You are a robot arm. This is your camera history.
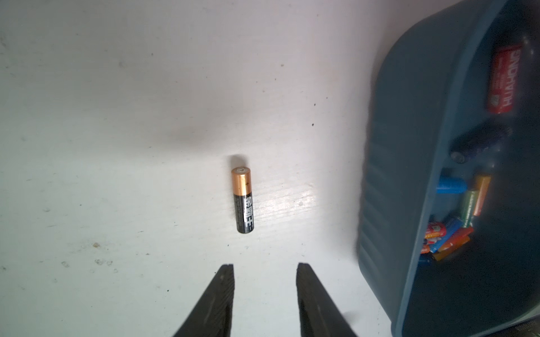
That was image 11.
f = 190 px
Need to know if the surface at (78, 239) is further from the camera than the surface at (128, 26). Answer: Yes
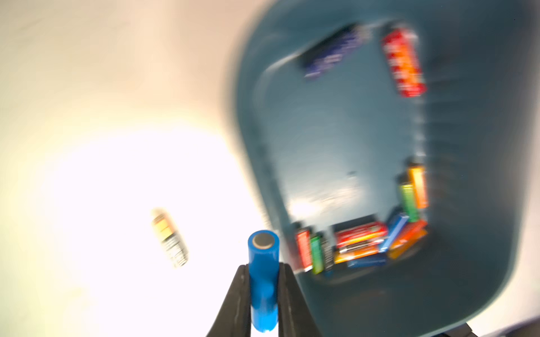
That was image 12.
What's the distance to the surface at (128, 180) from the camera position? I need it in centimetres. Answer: About 16.1 cm
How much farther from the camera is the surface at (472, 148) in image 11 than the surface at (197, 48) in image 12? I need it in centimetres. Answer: 2.4 cm
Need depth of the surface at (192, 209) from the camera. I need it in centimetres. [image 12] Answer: About 17.4 cm
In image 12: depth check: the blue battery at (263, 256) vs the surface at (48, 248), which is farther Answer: The surface at (48, 248)
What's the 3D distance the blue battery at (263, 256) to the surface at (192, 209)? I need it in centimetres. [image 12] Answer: About 12.0 cm
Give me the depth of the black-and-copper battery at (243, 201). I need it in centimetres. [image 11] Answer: About 13.6 cm
